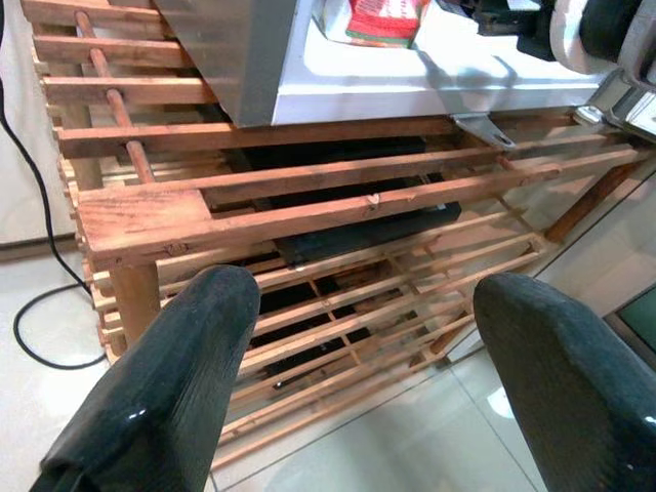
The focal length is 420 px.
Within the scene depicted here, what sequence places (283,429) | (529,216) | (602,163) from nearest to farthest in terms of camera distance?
(602,163), (529,216), (283,429)

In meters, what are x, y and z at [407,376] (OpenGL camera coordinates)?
(0.172, -0.293, -0.919)

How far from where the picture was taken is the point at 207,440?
7.2 cm

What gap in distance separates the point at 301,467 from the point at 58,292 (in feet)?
1.859

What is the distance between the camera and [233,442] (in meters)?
0.728

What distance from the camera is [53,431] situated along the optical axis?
26.01 inches

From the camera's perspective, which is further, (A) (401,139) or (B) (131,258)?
(A) (401,139)

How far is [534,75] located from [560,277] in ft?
1.398

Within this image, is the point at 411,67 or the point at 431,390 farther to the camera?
the point at 431,390

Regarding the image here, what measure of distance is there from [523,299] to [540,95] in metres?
0.351

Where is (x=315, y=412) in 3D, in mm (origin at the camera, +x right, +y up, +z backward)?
(-30, -325, -801)

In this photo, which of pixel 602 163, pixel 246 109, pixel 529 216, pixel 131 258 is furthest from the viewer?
pixel 529 216

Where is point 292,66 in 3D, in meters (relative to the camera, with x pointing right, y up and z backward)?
(-0.019, 0.093, -0.212)

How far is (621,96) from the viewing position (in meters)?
0.415

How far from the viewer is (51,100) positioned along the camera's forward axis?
0.229 metres

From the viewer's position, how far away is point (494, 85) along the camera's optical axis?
0.317m

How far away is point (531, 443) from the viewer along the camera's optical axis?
3.14 inches

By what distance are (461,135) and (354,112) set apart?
12.5 centimetres

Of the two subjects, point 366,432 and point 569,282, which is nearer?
point 569,282

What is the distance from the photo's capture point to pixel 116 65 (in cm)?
26.9

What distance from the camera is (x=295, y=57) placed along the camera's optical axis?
20.9 centimetres

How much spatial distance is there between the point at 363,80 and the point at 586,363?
214 mm
